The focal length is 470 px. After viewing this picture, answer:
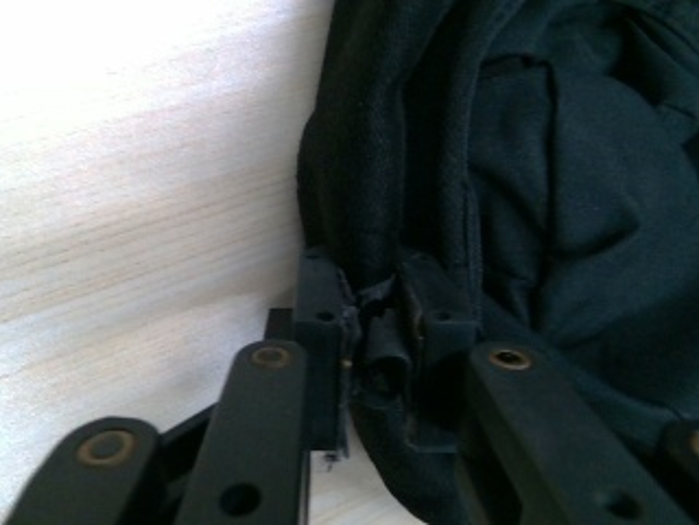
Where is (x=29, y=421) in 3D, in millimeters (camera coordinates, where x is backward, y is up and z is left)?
(-105, -37, 74)

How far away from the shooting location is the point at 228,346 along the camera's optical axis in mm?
127

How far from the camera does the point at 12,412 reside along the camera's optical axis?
103mm

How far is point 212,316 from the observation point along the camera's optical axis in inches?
4.88

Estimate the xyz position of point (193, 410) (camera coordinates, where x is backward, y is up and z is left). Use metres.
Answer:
(-0.123, -0.039, 0.042)

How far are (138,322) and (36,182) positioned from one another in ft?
0.131

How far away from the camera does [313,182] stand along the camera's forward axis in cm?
12.5

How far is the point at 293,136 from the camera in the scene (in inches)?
5.14

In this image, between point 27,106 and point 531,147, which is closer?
point 27,106

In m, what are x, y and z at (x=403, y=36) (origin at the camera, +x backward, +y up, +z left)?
(-0.090, 0.043, -0.010)

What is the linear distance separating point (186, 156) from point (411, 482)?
9.5 centimetres

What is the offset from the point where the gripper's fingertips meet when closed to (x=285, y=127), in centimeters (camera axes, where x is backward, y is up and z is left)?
(-1.6, 4.3, 2.2)

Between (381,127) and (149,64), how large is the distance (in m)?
0.062

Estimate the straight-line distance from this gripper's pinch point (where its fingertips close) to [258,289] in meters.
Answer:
0.033

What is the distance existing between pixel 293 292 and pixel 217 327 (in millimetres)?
24

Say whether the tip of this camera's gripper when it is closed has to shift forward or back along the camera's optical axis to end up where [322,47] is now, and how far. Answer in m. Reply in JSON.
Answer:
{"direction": "forward", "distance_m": 0.020}

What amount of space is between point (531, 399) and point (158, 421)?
0.310 ft

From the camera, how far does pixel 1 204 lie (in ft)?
0.324

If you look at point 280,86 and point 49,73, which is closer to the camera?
point 49,73

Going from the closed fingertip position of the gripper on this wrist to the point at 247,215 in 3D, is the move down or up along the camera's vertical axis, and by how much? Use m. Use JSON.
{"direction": "up", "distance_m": 0.019}

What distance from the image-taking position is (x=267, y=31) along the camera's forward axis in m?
0.125

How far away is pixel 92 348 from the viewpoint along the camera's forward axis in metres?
0.110

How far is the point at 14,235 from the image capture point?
3.96 inches

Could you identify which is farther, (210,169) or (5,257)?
(210,169)

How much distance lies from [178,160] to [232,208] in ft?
0.060
